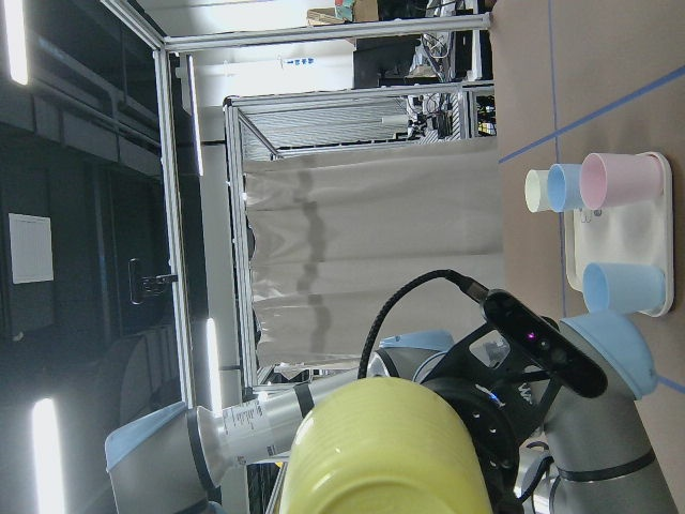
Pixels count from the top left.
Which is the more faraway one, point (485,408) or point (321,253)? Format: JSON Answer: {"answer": "point (321,253)"}
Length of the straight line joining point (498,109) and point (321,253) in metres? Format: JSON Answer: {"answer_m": 0.91}
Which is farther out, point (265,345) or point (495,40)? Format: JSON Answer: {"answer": "point (265,345)"}
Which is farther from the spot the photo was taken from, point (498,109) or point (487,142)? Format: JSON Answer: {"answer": "point (487,142)"}
